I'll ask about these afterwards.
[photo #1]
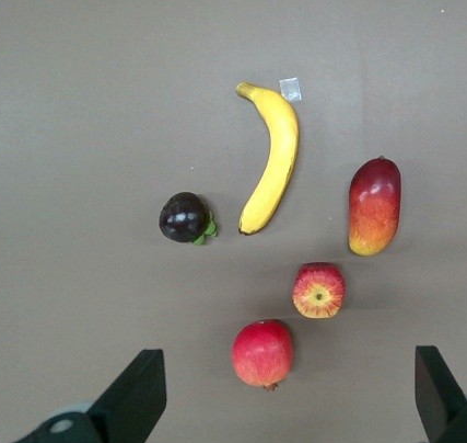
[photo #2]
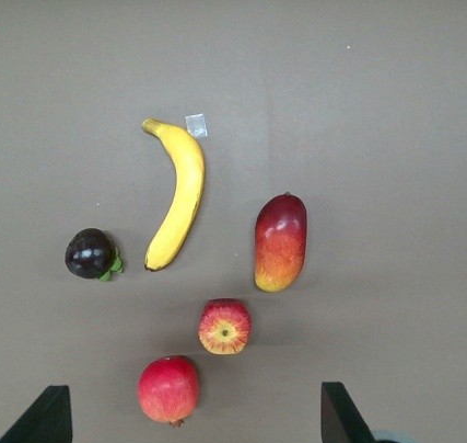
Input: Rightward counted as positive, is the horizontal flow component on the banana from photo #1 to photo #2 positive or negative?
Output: Negative
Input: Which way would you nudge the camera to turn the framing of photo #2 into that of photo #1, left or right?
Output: Left
